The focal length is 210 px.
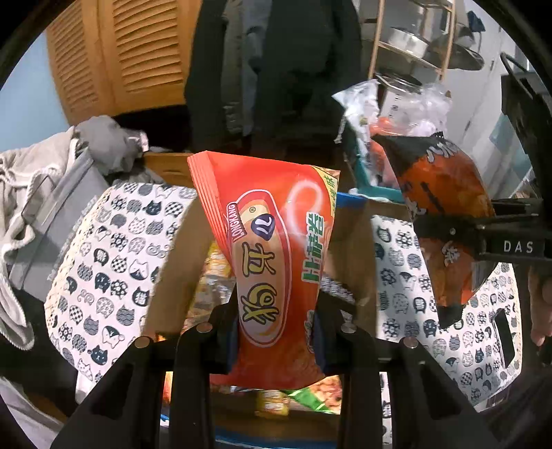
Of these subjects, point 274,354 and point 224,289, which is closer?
point 274,354

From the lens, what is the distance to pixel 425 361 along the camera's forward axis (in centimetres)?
5.1

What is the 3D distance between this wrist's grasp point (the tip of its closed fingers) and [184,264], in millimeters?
155

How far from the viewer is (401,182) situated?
143mm

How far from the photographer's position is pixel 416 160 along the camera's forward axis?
0.124 m

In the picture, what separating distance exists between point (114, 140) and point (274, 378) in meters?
0.758

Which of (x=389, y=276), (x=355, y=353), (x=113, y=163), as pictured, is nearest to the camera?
(x=355, y=353)

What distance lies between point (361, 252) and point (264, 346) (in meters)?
0.210

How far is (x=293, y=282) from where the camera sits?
92 mm

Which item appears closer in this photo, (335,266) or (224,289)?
(224,289)

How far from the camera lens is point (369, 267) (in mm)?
228

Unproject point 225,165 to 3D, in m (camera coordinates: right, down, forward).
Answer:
(-0.025, -0.034, 0.101)

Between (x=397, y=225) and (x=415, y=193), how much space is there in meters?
0.273

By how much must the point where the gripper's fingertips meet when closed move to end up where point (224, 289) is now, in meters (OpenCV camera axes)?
(-0.059, 0.034, 0.111)

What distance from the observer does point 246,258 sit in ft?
0.299

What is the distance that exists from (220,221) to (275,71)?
0.423 meters

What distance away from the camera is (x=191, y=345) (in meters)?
0.065

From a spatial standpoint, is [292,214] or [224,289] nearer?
[292,214]

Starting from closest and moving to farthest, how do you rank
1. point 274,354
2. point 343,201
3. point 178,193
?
1. point 274,354
2. point 343,201
3. point 178,193

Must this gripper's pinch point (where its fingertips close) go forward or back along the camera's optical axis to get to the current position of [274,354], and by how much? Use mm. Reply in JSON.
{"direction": "back", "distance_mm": 43}

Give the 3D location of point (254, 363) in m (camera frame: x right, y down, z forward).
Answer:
(-0.010, 0.062, 0.086)

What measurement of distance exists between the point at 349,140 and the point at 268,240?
559mm

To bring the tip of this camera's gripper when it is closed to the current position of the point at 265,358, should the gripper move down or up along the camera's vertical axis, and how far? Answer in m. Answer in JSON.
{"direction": "down", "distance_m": 0.024}

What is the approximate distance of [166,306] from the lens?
20.3 centimetres

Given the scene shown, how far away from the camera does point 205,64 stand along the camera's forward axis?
1.226 feet

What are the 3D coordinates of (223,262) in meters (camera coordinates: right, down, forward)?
(-0.074, 0.043, 0.296)

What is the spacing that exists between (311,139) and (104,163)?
666 millimetres
